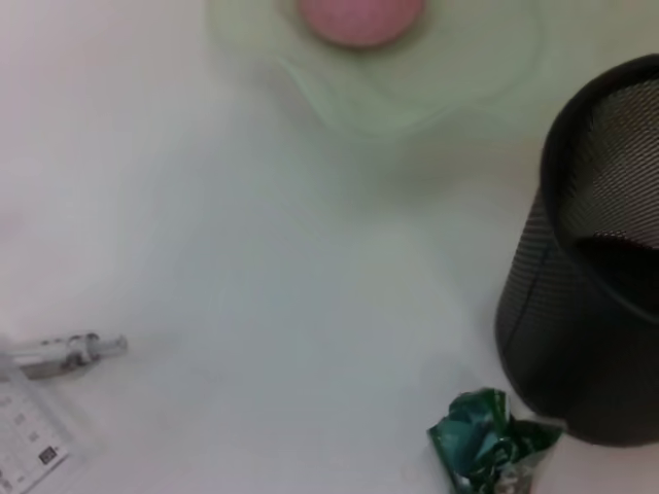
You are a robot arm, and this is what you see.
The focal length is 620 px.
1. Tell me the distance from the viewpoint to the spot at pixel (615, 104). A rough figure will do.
17 centimeters
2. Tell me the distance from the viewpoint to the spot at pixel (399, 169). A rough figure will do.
28 centimeters
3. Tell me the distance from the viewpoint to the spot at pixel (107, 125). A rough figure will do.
31 centimeters
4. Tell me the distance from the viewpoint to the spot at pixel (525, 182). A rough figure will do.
27 centimeters
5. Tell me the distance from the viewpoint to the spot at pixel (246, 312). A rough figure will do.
26 centimeters
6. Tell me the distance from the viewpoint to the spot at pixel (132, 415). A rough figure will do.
24 centimeters
